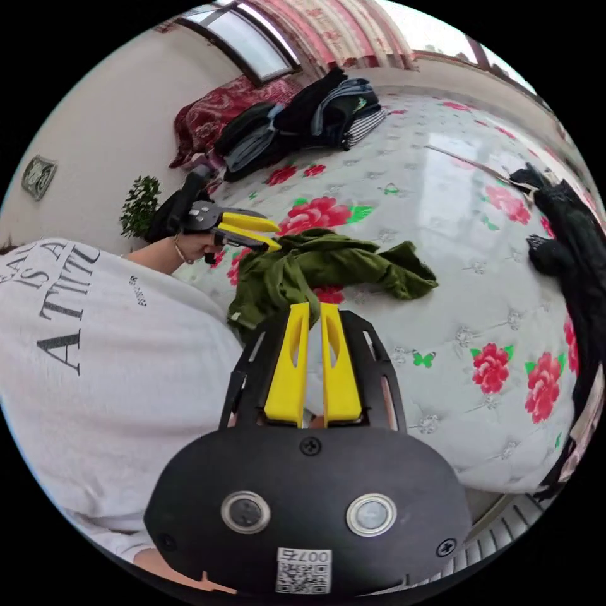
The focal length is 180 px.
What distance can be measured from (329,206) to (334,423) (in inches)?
21.02

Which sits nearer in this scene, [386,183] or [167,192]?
[386,183]

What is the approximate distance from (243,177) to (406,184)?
2.912ft

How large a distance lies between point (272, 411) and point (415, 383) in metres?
0.294

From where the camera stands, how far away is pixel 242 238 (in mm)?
269

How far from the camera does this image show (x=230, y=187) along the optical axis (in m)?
0.861

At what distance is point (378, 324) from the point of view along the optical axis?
315mm

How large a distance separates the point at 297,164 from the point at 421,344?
2.726ft

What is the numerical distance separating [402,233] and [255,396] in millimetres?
421

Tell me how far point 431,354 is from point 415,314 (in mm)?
78

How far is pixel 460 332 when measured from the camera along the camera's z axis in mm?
244

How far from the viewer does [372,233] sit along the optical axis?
0.375m

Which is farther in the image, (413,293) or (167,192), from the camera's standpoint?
(167,192)

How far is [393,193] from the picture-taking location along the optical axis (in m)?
0.384

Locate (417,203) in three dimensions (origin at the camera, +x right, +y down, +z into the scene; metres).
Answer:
(0.286, -0.268, 0.347)

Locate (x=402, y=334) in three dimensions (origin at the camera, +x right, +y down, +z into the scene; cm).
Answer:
(17.7, 4.6, 29.0)

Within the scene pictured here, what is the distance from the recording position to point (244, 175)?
81.1cm

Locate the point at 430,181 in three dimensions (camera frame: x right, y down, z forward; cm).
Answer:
(35.7, -36.3, 34.7)

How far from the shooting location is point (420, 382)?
0.820 ft

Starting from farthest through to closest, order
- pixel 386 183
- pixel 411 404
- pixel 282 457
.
pixel 386 183, pixel 411 404, pixel 282 457

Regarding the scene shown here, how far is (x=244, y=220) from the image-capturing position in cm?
28.7

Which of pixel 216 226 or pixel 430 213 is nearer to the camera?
pixel 216 226

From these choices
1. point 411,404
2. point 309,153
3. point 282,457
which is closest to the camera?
point 282,457
